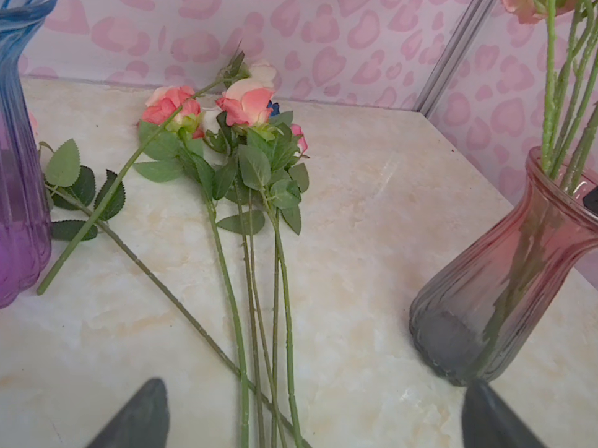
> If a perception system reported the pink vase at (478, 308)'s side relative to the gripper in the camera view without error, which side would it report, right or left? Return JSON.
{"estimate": "right"}
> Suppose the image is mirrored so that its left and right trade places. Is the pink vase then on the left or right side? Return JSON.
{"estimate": "left"}
